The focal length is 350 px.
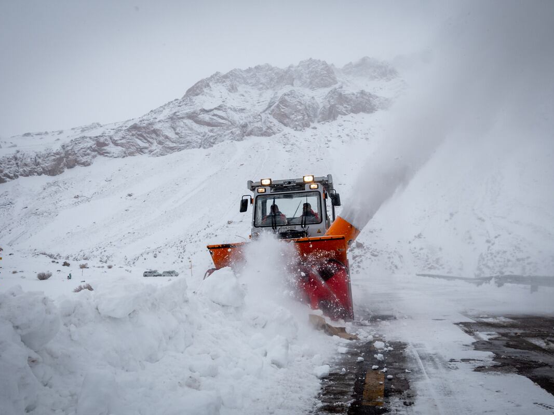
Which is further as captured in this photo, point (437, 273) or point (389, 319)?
point (437, 273)

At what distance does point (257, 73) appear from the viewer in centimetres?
7144

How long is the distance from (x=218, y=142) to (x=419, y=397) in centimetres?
4725

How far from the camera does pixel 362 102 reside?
5267 centimetres

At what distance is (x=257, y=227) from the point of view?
806cm

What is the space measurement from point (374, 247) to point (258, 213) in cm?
1574

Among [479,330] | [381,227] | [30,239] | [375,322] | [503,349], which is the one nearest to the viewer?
[503,349]

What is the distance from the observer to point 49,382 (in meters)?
2.38

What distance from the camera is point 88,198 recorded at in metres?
40.5

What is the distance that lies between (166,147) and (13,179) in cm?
2179

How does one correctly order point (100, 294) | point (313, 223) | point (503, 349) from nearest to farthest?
point (100, 294) < point (503, 349) < point (313, 223)

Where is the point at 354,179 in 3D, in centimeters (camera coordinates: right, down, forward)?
(702, -257, 3144)

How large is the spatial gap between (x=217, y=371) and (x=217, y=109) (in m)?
56.1

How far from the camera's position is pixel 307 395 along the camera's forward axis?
9.97 feet

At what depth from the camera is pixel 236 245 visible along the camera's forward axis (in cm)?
672

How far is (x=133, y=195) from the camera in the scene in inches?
1503

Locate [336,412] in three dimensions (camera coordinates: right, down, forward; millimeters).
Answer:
(448, 1549, 2624)

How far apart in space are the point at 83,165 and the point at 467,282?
51126 millimetres

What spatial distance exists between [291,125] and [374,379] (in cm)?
4836

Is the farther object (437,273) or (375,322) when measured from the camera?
(437,273)

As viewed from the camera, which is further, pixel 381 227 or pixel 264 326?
pixel 381 227

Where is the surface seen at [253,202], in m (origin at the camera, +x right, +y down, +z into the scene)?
(-0.55, -0.12, 8.16)

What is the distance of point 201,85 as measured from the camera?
6592 centimetres
